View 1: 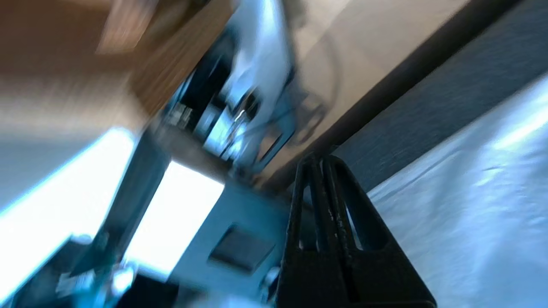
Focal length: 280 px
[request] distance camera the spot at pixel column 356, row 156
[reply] 66.7 cm
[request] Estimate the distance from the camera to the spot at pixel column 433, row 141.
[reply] 48.6 cm
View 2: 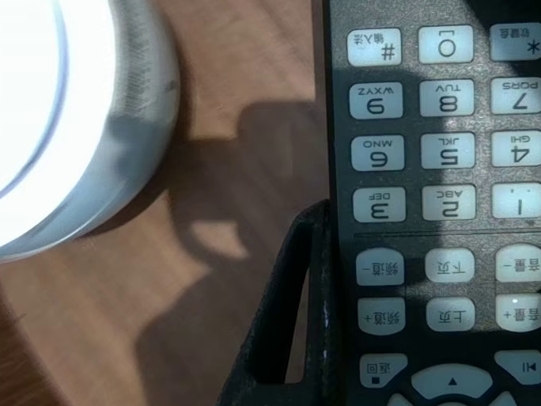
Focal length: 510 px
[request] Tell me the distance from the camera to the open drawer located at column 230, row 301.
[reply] 17.1 cm
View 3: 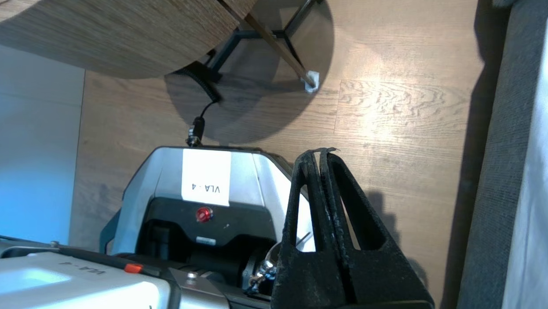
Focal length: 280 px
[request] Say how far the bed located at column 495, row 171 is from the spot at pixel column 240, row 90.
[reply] 67.2 cm
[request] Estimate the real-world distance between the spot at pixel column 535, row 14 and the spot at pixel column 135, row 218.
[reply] 87.5 cm
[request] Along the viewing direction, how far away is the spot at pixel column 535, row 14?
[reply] 41.4 cm
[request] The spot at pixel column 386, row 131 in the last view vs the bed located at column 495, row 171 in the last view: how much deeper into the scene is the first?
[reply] 23.6 cm
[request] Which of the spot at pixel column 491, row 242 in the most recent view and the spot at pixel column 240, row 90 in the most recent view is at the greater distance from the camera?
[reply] the spot at pixel column 240, row 90 in the most recent view
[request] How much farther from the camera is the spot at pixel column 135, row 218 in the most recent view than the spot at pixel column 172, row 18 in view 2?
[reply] 53.5 cm
